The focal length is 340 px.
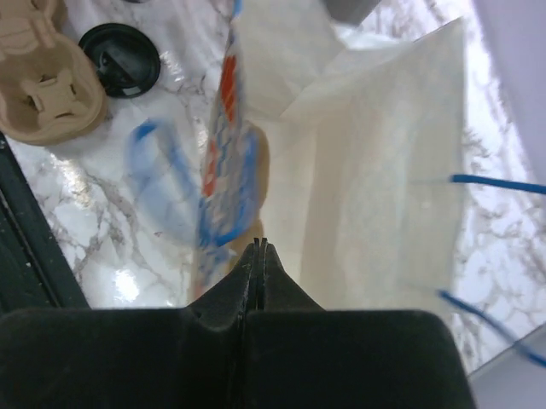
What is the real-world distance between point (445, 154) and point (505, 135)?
0.44 metres

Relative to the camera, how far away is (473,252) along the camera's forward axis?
54.6cm

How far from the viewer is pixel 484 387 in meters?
0.56

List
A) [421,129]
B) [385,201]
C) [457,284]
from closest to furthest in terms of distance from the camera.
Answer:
1. [421,129]
2. [385,201]
3. [457,284]

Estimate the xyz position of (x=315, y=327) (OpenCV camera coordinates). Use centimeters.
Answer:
(0.4, 1.2, 3.3)

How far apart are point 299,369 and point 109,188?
1.433 feet

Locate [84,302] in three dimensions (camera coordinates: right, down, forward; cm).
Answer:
(-23.5, 11.8, 40.7)

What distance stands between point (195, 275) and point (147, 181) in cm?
13.5

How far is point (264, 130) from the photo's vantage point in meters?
0.46

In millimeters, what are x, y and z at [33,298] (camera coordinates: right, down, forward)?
(-288, 110, 394)

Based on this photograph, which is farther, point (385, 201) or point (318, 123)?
point (318, 123)

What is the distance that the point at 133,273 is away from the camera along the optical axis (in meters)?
0.42

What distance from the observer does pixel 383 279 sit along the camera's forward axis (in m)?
0.28

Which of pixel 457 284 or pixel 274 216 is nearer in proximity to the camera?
pixel 274 216

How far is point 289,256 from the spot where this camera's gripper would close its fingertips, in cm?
32.6

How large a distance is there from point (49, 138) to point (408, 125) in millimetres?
348

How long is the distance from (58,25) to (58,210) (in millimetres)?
207

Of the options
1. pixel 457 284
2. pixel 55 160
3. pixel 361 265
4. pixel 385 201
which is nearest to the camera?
pixel 385 201

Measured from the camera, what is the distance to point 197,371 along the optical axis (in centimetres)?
4.3

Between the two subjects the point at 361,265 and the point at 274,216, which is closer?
the point at 361,265

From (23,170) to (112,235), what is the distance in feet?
0.41

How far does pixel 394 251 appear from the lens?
0.880 ft

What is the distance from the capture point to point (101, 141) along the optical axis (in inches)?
16.16

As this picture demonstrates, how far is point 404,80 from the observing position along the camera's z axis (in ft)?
0.82

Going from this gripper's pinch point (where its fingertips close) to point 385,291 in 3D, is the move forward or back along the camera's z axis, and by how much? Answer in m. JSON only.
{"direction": "forward", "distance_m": 0.128}

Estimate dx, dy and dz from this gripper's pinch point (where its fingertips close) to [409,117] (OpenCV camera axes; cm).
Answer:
(10.8, -8.7, 10.4)

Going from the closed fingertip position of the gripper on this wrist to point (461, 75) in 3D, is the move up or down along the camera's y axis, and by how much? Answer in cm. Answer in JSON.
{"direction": "up", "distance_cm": 10.3}
